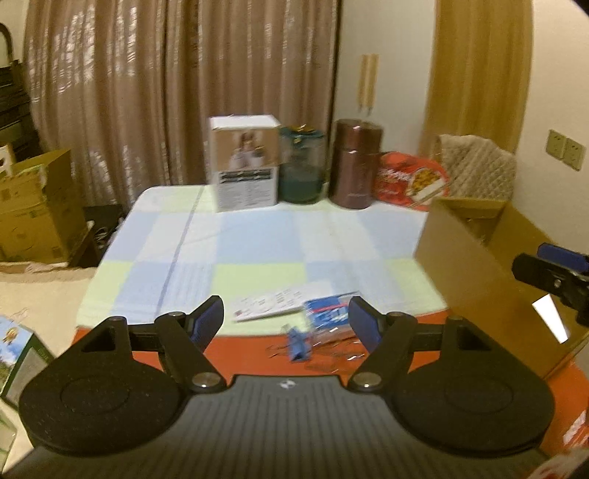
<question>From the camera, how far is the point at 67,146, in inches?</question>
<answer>46.2</answer>
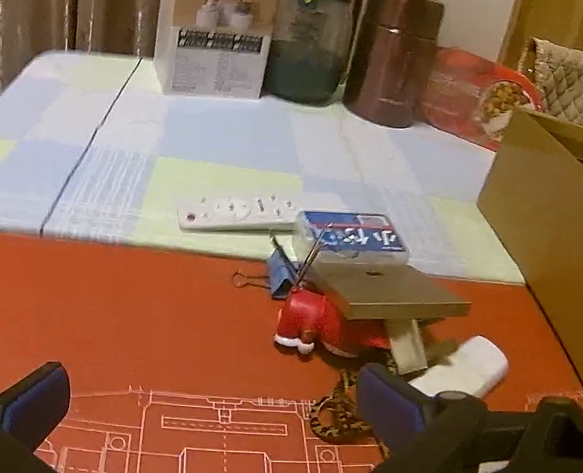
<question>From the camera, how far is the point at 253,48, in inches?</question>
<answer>23.4</answer>
